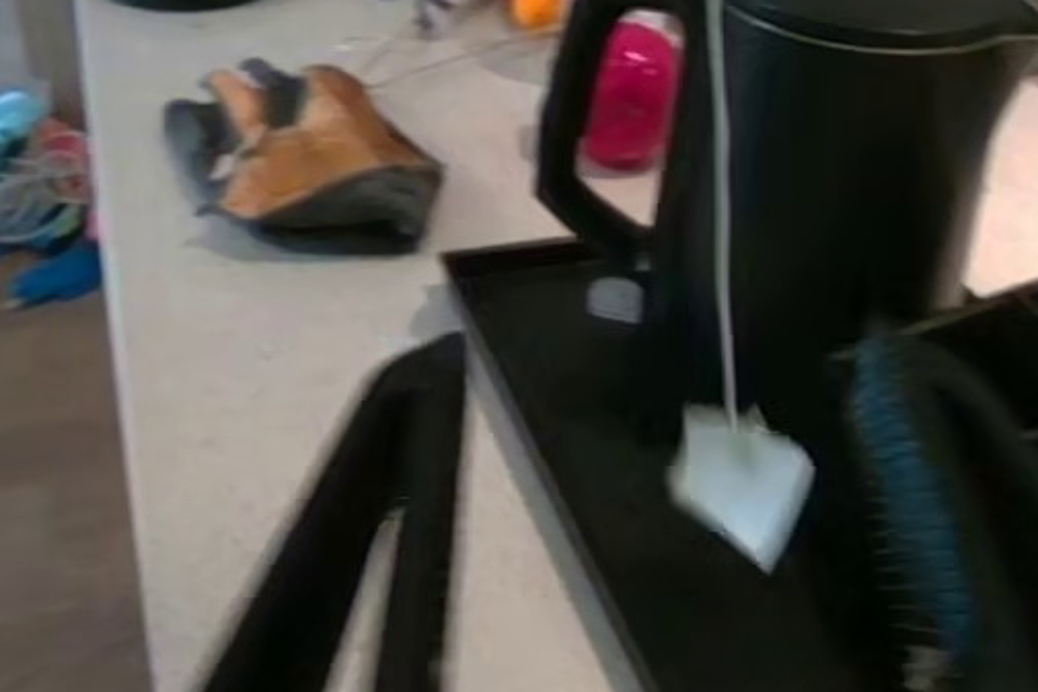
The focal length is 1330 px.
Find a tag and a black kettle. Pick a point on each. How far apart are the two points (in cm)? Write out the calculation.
Tag: at (747, 471), depth ~ 51.9 cm
Black kettle: at (893, 29), depth ~ 46.5 cm
Offset across the image ~ 16.4 cm
Depth offset = 51.9 - 46.5 = 5.4 cm
Total distance = sqrt(offset across the image**2 + depth offset**2) = sqrt(16.4**2 + 5.4**2) = 17.3 cm
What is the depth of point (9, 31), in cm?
284.3
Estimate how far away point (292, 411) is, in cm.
58.3
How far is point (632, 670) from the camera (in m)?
0.474
